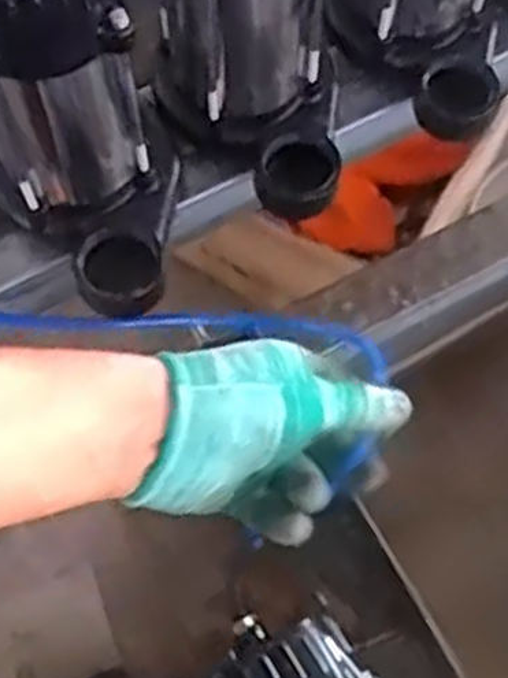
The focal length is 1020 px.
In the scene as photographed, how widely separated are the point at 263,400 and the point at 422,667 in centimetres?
21.5

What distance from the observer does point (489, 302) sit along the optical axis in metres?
0.753

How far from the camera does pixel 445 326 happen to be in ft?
2.456

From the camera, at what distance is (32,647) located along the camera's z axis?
1377 mm

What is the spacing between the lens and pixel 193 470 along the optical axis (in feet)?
1.515

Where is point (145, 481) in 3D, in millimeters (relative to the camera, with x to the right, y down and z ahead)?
(-48, 63, 460)

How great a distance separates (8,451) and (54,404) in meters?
0.025

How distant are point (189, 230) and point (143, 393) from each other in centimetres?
28.3

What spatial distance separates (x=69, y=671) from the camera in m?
1.363

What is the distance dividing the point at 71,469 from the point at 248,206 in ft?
1.111

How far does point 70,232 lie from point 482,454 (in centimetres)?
42.4

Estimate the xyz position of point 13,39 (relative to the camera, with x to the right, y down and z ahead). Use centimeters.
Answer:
(-11.8, -14.8, 50.8)

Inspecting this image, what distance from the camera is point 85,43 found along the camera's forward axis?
20.38 inches

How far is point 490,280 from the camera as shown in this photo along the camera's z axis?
0.701m

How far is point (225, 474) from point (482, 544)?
1.568ft

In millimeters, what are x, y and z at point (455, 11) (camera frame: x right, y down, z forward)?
(137, -223, 686)

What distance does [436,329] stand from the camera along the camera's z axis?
2.424ft

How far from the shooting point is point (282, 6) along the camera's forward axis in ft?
2.043
